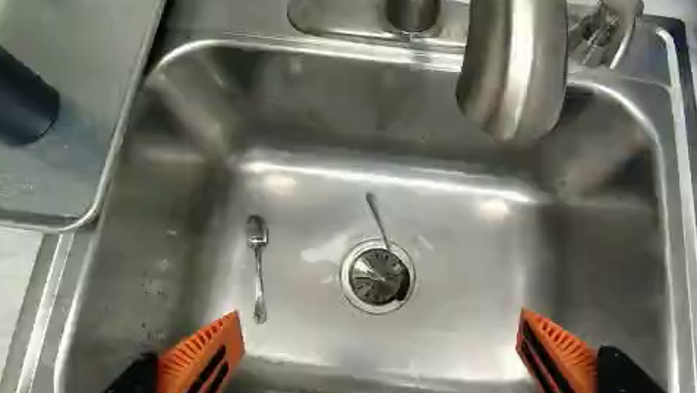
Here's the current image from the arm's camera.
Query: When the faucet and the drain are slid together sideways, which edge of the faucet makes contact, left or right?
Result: left
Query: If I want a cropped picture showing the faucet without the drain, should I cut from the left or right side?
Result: left
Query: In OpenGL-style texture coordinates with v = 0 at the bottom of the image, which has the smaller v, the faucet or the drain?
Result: the drain
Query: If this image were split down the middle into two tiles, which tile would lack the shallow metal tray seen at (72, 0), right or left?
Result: right
